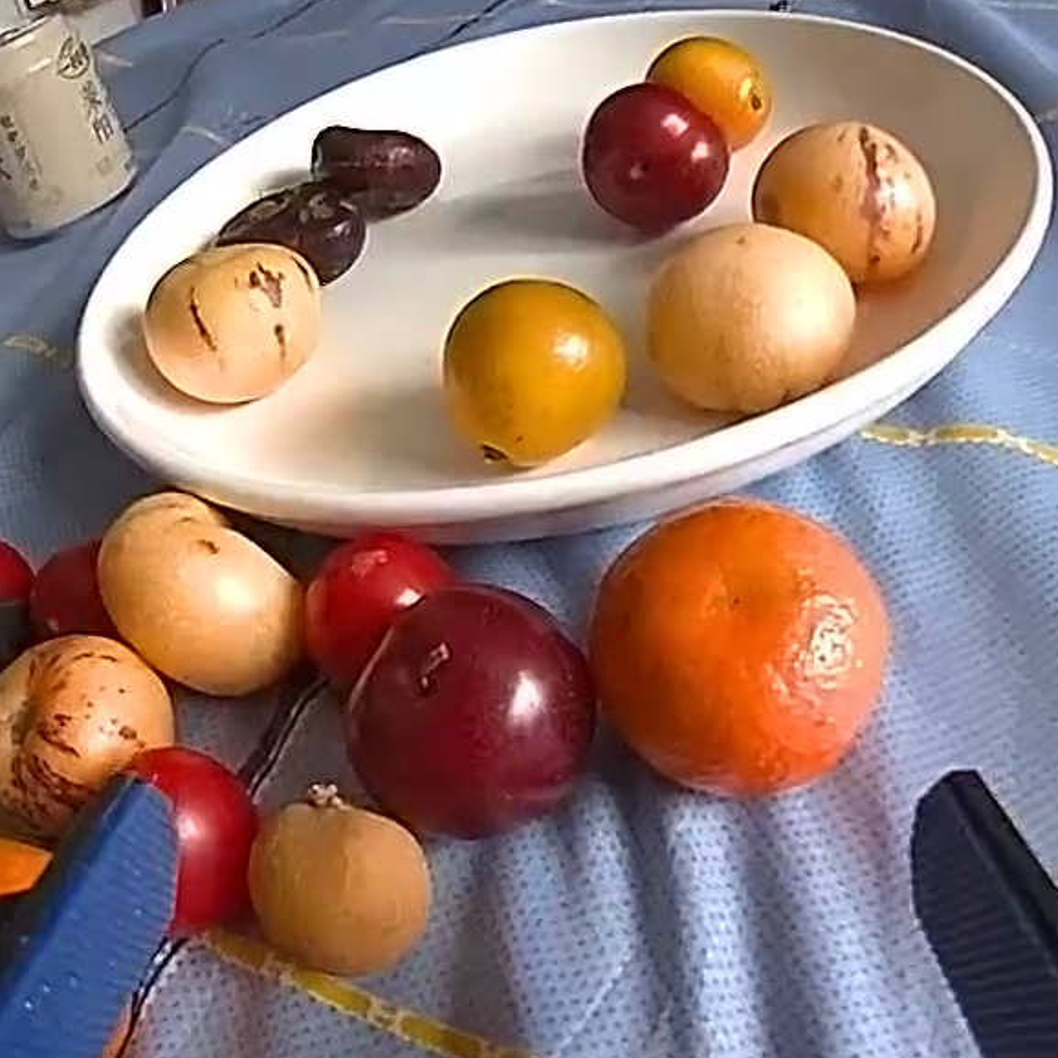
Would a coin placed midway between the orange fruit at (736,635) and the cherry tomato at (369,576) be on the left of the cherry tomato at (369,576) in the photo?
Answer:
no
An arrow drawn on the photo from the cherry tomato at (369,576) to the orange fruit at (736,635) points which way horizontally, left or right?
Answer:
right
